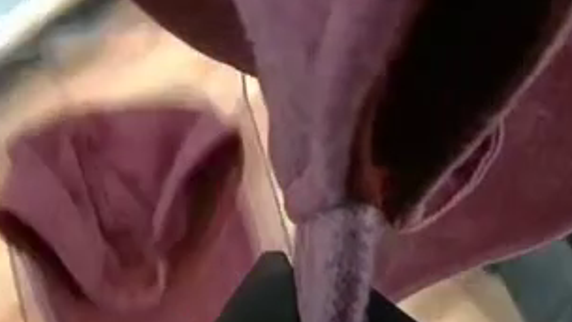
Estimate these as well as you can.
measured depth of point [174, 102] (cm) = 50
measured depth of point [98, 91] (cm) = 49
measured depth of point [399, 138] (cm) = 7
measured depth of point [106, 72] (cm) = 50
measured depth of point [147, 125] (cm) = 47
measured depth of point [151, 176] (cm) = 46
